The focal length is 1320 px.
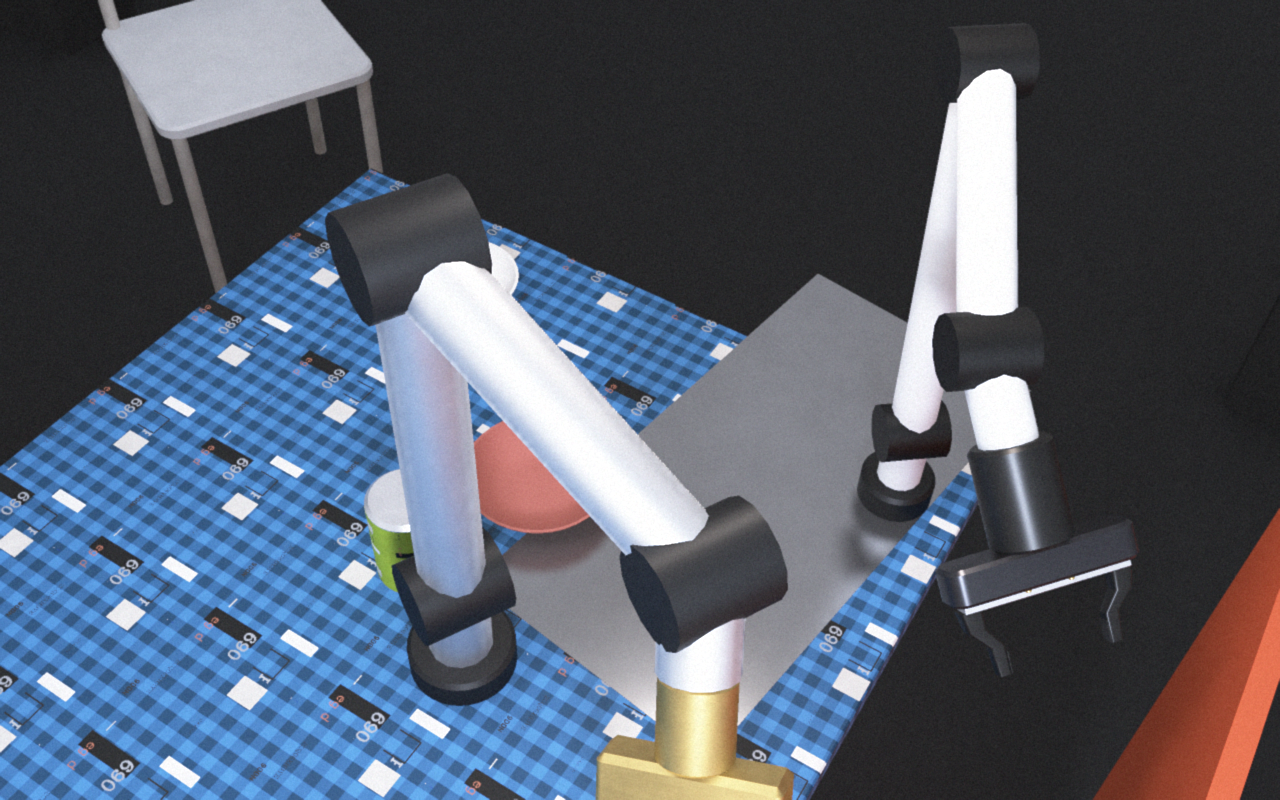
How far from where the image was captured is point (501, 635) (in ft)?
3.939

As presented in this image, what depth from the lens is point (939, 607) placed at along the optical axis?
2364 millimetres

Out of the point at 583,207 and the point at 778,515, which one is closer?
the point at 778,515

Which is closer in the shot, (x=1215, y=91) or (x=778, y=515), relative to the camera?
(x=778, y=515)

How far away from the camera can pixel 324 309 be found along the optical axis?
1.526 metres

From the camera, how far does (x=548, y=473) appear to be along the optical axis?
136.7 centimetres

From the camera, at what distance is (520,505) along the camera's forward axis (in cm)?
133.8

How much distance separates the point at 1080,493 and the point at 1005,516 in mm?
1708

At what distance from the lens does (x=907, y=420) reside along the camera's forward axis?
125.6 cm

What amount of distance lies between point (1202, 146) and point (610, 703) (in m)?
2.709

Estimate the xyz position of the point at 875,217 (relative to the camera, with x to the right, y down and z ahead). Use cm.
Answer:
(55.1, -42.7, 308.3)

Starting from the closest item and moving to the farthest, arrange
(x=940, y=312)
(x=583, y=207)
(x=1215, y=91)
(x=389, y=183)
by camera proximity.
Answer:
(x=940, y=312) → (x=389, y=183) → (x=583, y=207) → (x=1215, y=91)

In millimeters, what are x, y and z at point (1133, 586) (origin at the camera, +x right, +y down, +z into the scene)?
(902, 341, 2406)

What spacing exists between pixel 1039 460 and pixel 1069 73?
285.3cm

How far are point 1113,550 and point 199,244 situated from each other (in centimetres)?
244.1

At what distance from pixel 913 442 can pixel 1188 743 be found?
1.163ft

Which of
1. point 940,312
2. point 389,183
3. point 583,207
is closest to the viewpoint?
point 940,312

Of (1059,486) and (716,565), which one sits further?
(1059,486)

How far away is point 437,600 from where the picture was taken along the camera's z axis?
1087 millimetres

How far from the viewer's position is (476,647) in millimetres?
1163

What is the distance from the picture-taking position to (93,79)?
3360mm

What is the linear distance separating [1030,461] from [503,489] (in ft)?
1.937

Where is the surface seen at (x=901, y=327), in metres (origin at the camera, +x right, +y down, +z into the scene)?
(0.304, -0.084, 1.532)
